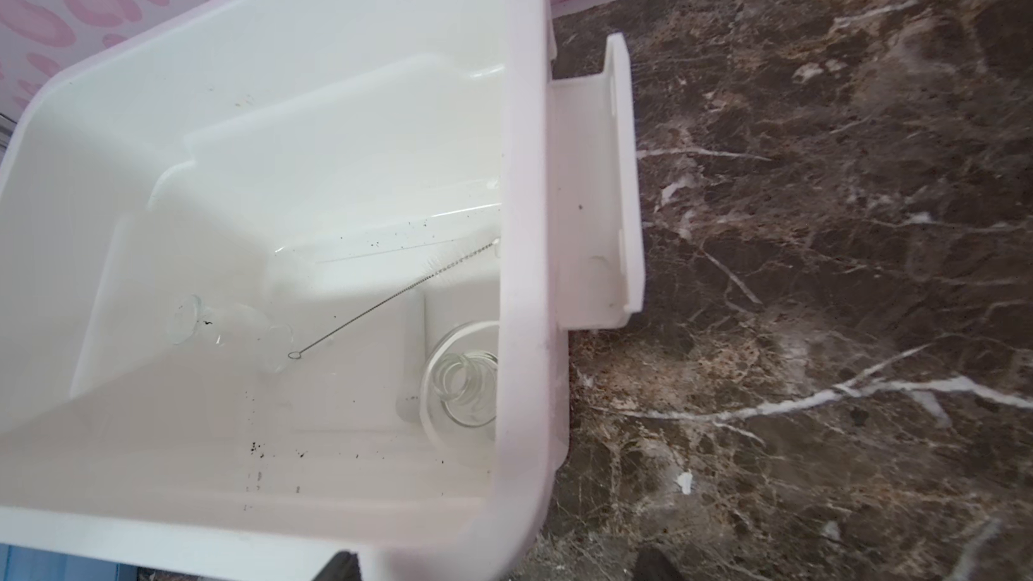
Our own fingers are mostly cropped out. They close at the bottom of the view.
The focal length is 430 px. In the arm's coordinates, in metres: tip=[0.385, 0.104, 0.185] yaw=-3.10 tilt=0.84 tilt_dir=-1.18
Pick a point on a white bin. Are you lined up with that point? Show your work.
White bin: at (335, 127)
Where the gripper would land, going straight down: (491, 573)
Gap right in the picture: about -0.130 m
Gap up in the picture: about 0.217 m
Picture right, in the arm's axes = (cos(yaw), sin(yaw)) = (cos(-3.10), sin(-3.10)) = (-0.999, -0.042)
Picture up, in the arm's axes = (-sin(yaw), cos(yaw)) = (0.042, -0.999)
Move = gap right * picture right + gap up * picture up = -0.130 * (-0.999, -0.042) + 0.217 * (0.042, -0.999) = (0.139, -0.211) m
Goal = tip + move = (0.385, 0.104) + (0.139, -0.211) = (0.524, -0.107) m
Distance to move = sqrt(0.139^2 + (-0.211)^2) = 0.253 m
Lined up (within 0.02 m)? 0.253 >= 0.02, so no
